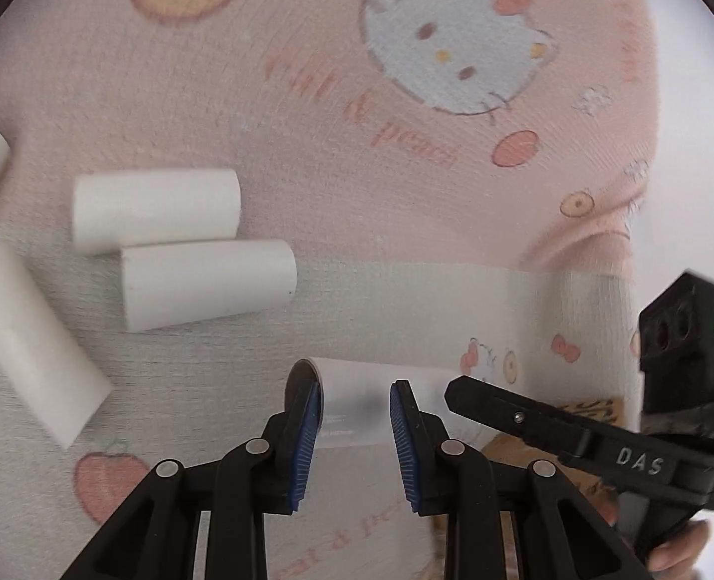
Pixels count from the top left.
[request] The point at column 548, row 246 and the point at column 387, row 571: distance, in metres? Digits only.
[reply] 0.523
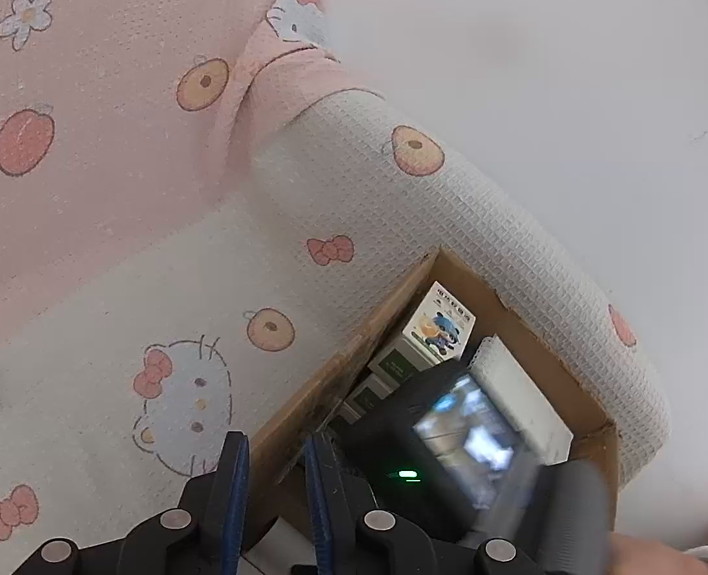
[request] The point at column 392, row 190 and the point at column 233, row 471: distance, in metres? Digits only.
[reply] 0.324
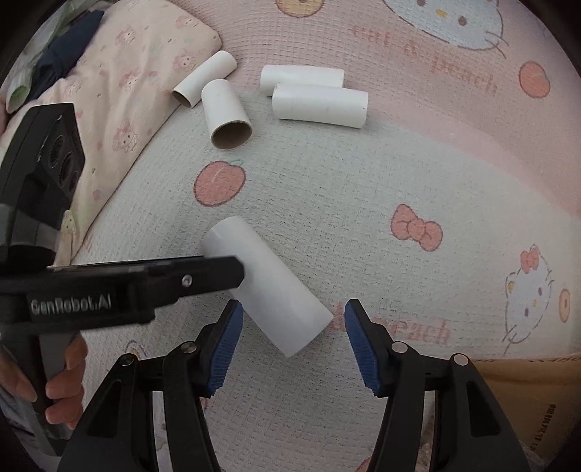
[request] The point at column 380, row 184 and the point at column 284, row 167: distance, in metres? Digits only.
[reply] 0.092
